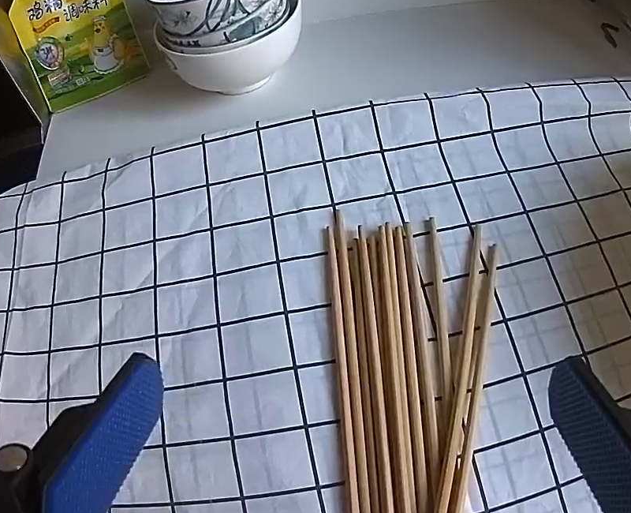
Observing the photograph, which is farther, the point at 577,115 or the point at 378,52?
the point at 378,52

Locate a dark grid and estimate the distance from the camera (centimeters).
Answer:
(231, 231), 36.0 centimeters

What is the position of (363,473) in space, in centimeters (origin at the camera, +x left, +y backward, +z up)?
(-2.6, -26.5, -12.8)

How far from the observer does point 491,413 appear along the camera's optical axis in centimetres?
27.7

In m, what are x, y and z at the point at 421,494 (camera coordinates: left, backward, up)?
(-0.059, -0.253, -0.140)

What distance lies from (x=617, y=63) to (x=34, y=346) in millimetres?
620

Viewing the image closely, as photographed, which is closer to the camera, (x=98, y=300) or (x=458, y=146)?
(x=98, y=300)

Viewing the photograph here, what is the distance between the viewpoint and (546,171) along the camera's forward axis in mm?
356

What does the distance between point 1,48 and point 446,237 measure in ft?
1.459

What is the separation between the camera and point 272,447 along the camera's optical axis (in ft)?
0.925

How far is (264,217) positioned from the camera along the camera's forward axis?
363 mm

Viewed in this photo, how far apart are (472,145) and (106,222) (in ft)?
1.017

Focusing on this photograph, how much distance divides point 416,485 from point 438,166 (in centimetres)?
23.8

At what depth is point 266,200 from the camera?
1.212 feet

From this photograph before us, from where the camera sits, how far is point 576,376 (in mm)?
95

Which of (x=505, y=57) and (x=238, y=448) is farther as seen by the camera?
(x=505, y=57)

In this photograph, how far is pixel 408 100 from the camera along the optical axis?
37.3 centimetres

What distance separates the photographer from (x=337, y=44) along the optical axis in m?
0.461
